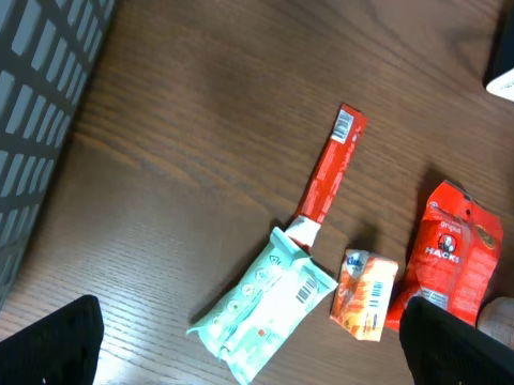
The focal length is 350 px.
**Could you estimate how far the package at (x=456, y=249) is from the fingertips of the gripper in centimetres?**
Looks like 31.1 centimetres.

